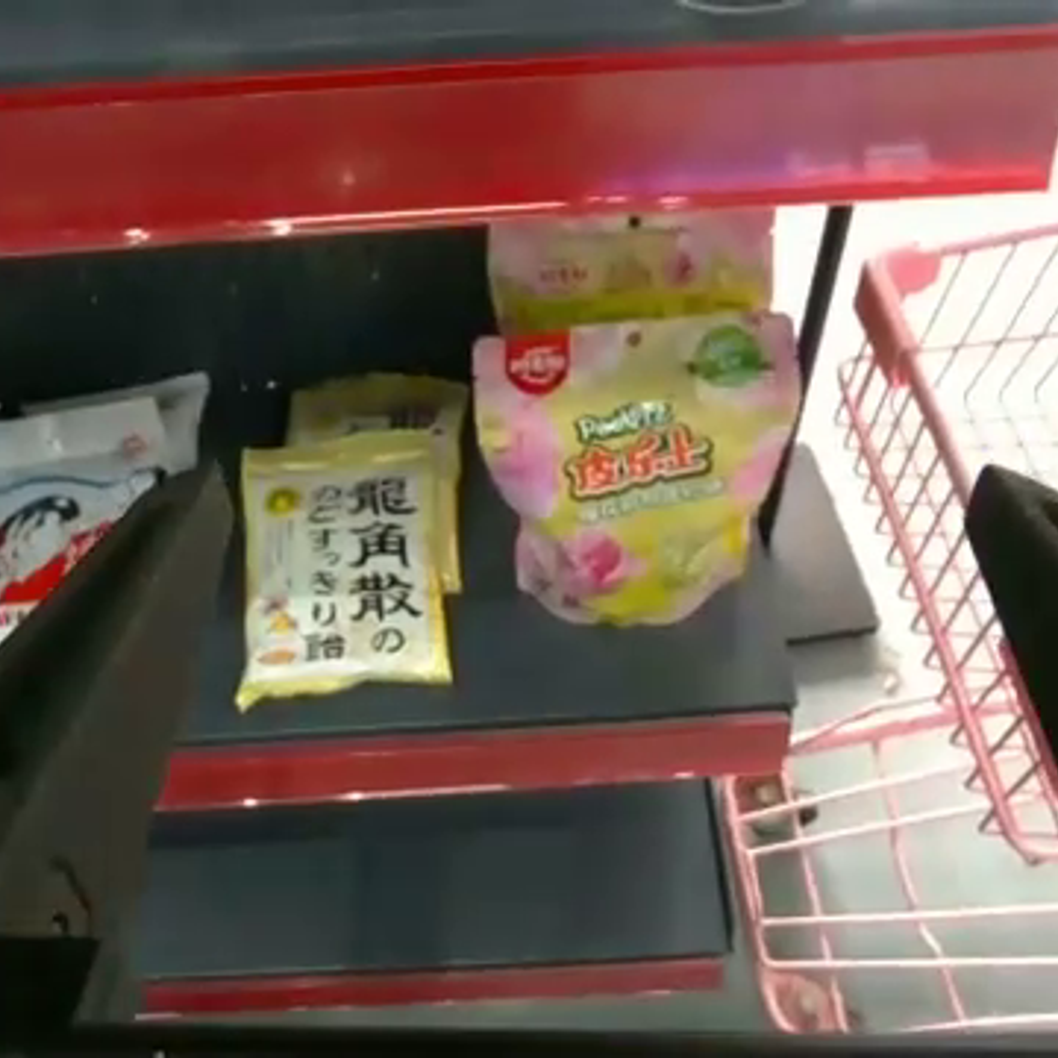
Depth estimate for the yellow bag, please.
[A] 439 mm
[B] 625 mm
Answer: [B]
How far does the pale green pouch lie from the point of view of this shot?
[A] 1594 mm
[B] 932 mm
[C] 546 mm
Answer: [C]
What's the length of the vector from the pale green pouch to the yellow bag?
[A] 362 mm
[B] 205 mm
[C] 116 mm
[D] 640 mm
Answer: [B]
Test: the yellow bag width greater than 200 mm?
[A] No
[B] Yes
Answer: [A]
